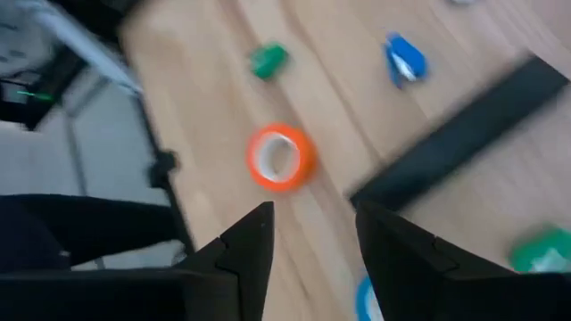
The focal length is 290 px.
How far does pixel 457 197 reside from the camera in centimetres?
21.3

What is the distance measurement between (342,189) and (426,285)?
0.636 ft

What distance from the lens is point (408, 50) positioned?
22.1 centimetres

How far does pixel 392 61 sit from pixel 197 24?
243 millimetres

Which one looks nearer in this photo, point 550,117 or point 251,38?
point 550,117

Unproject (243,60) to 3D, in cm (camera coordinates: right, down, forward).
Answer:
(-4.8, -11.1, 31.4)

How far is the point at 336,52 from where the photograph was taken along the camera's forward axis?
264 millimetres

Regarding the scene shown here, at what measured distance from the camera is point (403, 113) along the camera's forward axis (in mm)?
234

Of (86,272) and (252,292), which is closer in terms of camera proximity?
(86,272)

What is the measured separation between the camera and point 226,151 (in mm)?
318

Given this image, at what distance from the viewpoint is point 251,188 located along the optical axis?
0.986 feet

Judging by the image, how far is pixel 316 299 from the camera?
0.261 m

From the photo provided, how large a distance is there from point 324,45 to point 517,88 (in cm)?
15.7

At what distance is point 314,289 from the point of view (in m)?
0.262

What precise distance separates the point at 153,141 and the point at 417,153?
12.74 inches

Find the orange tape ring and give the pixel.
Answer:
(280, 156)

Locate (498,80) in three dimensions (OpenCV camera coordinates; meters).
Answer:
(0.126, -0.049, 0.171)
